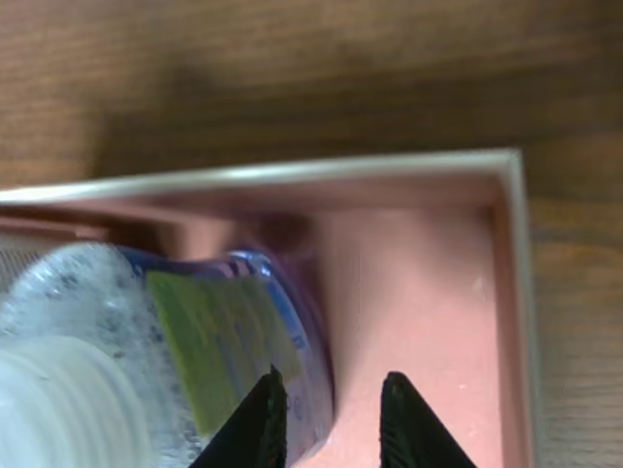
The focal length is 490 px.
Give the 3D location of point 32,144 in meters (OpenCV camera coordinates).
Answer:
(-0.138, -0.044, 0.244)

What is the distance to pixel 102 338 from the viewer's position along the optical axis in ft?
0.340

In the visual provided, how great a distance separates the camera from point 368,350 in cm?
18.4

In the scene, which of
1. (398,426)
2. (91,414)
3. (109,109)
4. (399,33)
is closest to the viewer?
(398,426)

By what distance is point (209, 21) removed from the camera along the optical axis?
0.712 ft

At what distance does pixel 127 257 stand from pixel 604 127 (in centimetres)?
15.9

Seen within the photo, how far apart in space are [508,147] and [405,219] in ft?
0.150

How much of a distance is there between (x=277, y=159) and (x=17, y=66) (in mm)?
153

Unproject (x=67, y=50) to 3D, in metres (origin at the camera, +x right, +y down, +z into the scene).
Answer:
(-0.119, -0.090, 0.241)

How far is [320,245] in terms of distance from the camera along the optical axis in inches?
7.58

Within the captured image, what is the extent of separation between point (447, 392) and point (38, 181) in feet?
0.695

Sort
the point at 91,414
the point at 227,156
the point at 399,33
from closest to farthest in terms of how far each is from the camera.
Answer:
1. the point at 91,414
2. the point at 399,33
3. the point at 227,156

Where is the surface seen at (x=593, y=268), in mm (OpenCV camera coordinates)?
(98, 12, 163)

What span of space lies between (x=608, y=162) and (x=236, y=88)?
0.487 ft

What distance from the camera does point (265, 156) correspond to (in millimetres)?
204

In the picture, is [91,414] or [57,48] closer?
[91,414]

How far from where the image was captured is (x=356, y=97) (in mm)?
193

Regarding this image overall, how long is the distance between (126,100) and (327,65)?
3.84 inches

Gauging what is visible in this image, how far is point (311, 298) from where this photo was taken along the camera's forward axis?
7.58 inches

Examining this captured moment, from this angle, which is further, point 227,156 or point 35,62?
point 35,62

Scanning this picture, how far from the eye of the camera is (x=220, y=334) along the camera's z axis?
0.126m

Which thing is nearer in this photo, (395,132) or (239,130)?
(395,132)

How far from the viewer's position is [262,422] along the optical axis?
0.079 metres
